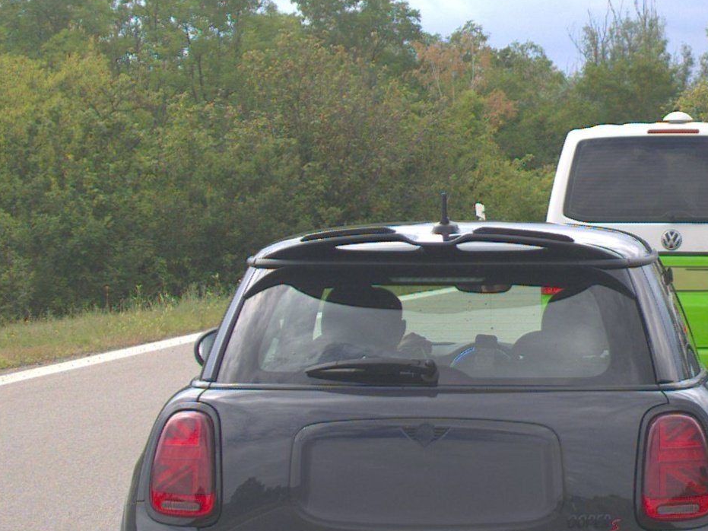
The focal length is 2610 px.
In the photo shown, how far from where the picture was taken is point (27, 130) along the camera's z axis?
42.5 metres

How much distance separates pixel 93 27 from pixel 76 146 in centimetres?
1542

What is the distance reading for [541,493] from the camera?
658cm

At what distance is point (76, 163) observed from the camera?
43.3m

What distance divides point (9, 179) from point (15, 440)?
27.5m

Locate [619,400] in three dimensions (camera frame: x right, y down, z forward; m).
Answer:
(0.67, 0.34, 6.53)

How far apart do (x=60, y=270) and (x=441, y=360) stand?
104ft

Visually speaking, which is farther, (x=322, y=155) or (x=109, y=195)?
(x=322, y=155)

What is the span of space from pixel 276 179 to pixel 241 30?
15.6 meters

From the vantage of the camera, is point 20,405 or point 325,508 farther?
point 20,405

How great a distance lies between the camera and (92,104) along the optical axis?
4284 centimetres

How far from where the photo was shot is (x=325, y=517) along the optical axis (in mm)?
6363

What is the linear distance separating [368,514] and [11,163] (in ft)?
121

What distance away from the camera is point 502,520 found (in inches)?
259

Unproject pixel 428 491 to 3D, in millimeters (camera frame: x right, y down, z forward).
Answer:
(188, 569, 6604)

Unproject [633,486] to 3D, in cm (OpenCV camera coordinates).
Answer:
(69, 54, 643)

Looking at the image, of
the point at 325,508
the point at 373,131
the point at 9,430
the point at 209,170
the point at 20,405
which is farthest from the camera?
the point at 373,131

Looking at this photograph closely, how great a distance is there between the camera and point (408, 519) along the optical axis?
6.60 metres

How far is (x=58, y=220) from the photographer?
41.0m

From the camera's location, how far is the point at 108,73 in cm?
4909

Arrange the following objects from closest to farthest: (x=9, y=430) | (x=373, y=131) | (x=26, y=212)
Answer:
(x=9, y=430) < (x=26, y=212) < (x=373, y=131)

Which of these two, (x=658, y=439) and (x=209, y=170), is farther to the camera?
(x=209, y=170)

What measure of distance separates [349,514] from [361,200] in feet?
132
